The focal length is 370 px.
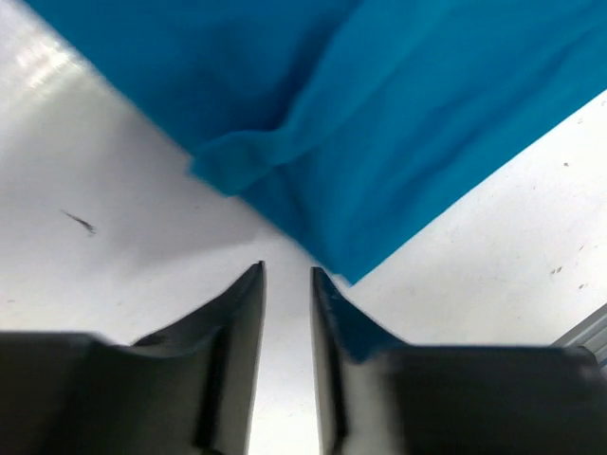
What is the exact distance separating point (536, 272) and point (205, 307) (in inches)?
9.27

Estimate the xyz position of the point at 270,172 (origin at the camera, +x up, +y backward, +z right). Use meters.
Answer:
(0.023, -0.145, -0.012)

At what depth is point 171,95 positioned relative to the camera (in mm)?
123

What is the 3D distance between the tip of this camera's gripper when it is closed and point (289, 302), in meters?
0.046

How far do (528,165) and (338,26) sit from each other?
0.133 meters

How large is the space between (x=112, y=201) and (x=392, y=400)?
0.136 metres

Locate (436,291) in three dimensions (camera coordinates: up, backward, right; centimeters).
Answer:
(-3.7, -22.3, 8.1)

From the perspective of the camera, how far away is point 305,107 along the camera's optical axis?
13.4cm

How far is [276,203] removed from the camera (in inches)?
6.17

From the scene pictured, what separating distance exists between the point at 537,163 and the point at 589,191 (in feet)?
0.185

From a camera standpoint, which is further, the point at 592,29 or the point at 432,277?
the point at 432,277

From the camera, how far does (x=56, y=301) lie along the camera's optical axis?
15.1 centimetres

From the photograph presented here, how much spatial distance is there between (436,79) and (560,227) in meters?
0.150

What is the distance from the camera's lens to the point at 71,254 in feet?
0.472

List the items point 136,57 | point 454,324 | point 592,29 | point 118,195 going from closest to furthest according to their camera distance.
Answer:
point 136,57, point 118,195, point 592,29, point 454,324

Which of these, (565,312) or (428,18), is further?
(565,312)

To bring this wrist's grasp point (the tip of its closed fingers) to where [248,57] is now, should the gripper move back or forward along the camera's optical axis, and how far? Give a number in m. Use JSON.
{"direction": "back", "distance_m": 0.024}

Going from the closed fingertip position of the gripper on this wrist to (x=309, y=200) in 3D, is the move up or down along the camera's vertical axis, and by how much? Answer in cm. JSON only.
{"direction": "up", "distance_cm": 3.0}

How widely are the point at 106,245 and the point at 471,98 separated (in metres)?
0.162

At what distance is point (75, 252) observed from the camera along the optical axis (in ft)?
0.472

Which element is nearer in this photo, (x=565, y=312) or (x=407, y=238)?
(x=407, y=238)

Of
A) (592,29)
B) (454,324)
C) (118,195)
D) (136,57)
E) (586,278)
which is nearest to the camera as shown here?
(136,57)

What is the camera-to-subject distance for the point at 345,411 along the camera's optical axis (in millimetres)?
38

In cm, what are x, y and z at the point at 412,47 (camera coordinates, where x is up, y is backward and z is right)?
(6.9, -13.8, 4.1)

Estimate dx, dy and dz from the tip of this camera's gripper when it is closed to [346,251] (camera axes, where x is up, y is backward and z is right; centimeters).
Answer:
(0.7, -2.8, 2.7)

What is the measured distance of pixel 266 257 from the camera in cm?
17.3

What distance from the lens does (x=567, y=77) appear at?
0.168 meters
